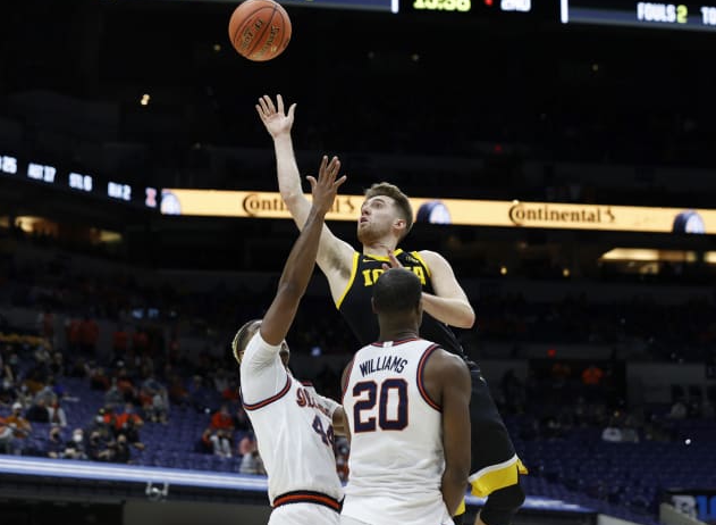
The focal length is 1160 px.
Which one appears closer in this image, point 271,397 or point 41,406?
point 271,397

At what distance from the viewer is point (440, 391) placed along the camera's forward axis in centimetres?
446

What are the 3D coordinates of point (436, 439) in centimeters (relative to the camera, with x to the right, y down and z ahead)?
(30, 68, 447)

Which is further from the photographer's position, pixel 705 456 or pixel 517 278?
pixel 517 278

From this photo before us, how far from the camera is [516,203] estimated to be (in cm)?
2979

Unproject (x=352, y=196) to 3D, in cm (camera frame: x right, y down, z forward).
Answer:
(-14, -163, 2850)

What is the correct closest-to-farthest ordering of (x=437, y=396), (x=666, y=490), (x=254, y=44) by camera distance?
1. (x=437, y=396)
2. (x=254, y=44)
3. (x=666, y=490)

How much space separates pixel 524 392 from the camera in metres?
28.8

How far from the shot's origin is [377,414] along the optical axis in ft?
14.8

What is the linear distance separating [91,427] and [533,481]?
28.4 ft

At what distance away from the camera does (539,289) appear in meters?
33.1

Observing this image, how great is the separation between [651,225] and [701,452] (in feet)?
21.7

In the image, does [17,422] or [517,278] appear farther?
[517,278]

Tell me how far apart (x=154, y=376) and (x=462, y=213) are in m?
9.08

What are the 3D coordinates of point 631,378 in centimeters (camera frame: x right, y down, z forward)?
(711, 302, 3026)

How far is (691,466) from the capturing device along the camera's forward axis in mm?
25196

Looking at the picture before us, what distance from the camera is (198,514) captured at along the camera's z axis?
59.7 feet

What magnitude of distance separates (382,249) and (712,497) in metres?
20.1

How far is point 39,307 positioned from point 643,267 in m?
18.4

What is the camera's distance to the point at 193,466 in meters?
19.0

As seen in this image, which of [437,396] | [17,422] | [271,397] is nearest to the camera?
[437,396]

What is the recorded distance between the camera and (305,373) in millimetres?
28923

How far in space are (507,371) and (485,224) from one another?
3.77 m
